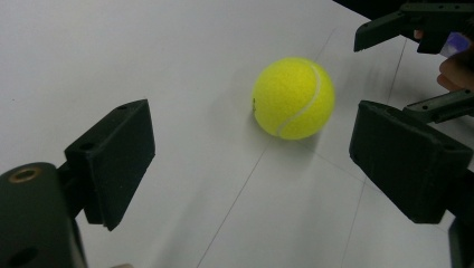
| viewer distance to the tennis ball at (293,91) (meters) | 0.171 |
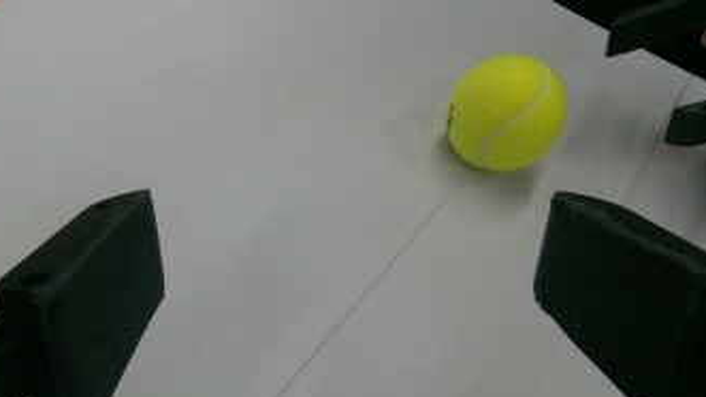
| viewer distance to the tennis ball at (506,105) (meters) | 0.247 |
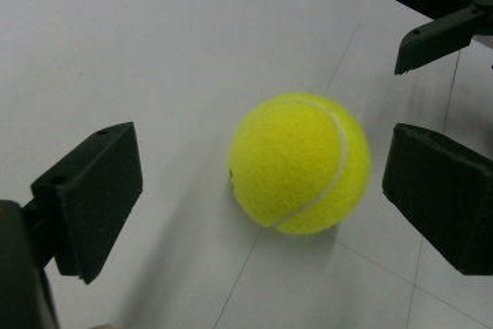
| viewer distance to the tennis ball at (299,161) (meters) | 0.113 |
